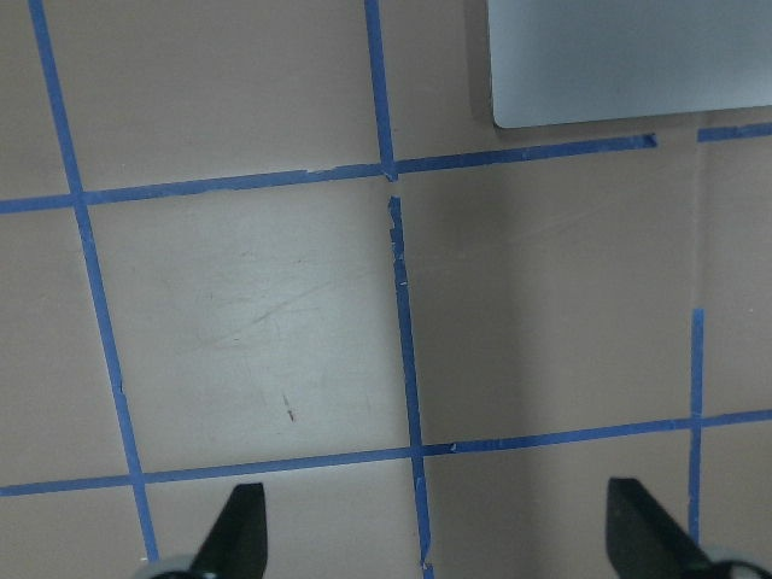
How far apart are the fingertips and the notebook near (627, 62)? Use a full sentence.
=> Measured at the fingertips, my distance to the notebook near (627, 62) is 14.8 inches.
